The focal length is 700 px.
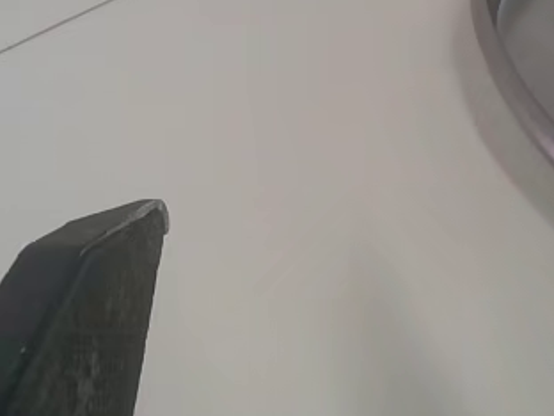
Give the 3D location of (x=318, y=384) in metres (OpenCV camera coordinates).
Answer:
(0.013, 0.049, 0.202)

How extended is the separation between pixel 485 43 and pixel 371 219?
6.9 cm

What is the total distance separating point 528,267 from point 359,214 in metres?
0.057

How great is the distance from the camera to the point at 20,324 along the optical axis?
6.8 centimetres

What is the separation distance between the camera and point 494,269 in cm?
20.4

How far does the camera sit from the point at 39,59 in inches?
13.28

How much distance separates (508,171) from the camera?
0.725 feet

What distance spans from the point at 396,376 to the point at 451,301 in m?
0.027

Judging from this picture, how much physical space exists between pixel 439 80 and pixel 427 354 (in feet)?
0.338

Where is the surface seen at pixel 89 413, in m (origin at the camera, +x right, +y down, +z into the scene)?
(-0.019, 0.021, 0.075)

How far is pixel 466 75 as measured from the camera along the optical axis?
0.246m

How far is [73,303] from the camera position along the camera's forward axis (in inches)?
2.83

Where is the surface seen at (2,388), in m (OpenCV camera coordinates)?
(-0.022, 0.015, 0.061)

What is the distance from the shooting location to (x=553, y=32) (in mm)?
245

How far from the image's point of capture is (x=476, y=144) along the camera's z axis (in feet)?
0.756

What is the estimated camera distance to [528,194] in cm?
21.5
